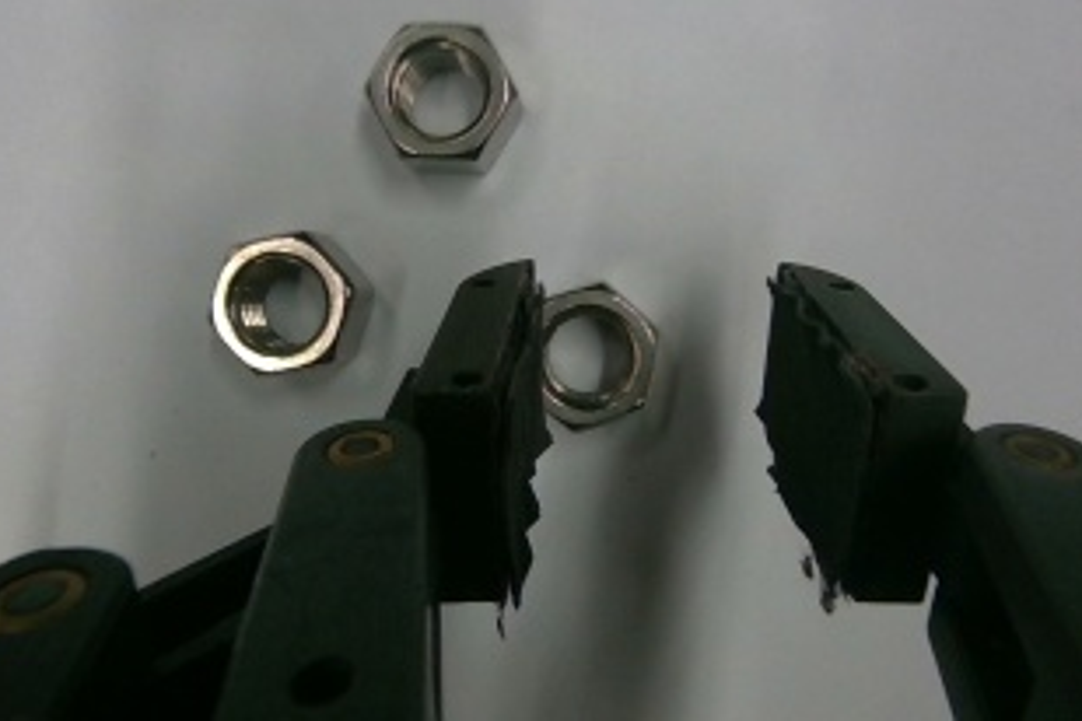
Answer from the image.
Give me the width of the small silver nut near (432, 50), please. Give it in mm.
=> 23 mm wide.
What's the distance from my viewpoint to the small silver nut near (432, 50), in mm?
=> Around 117 mm.
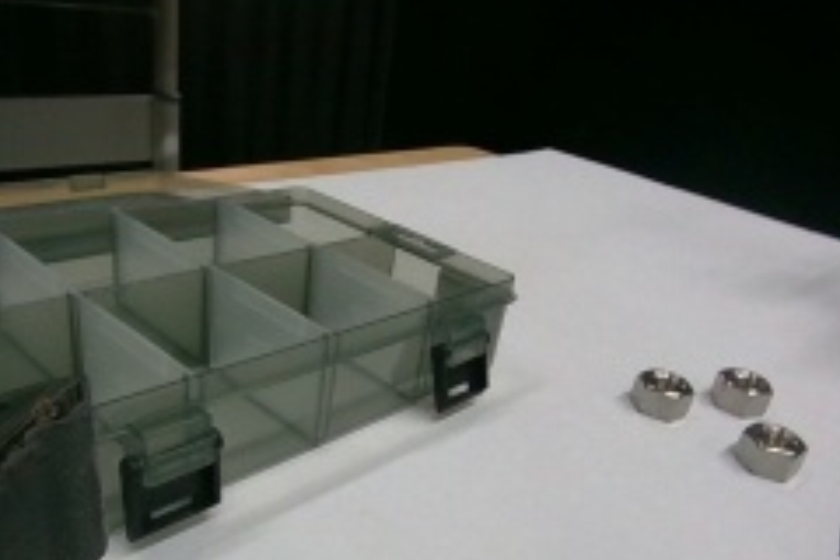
What's the distance from my viewpoint to the small silver nut near (771, 449), in mm?
=> Around 269 mm.
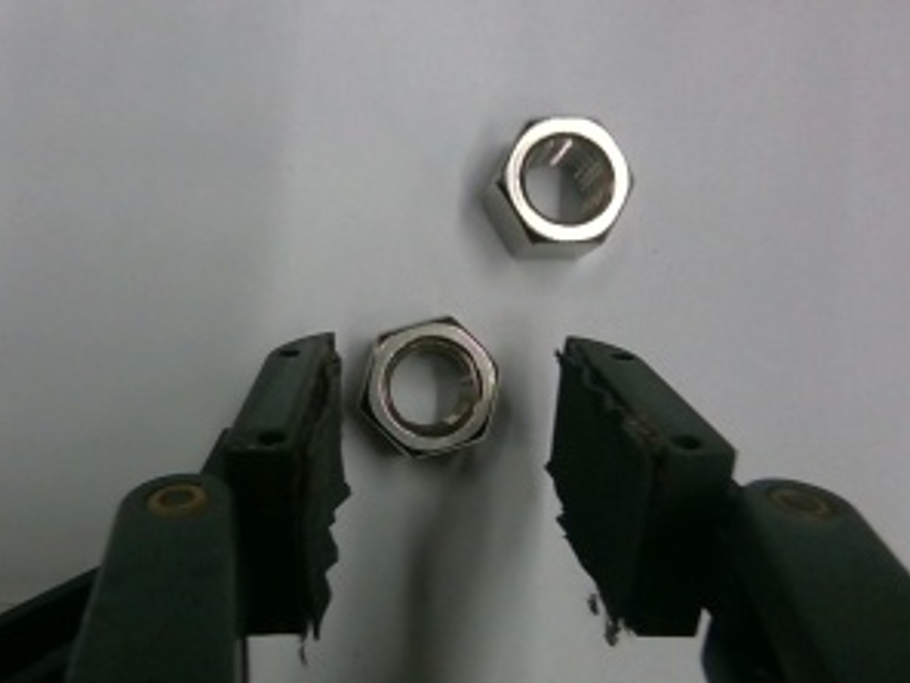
What's the distance from my viewpoint to the small silver nut near (567, 146), in mm?
=> Around 112 mm.
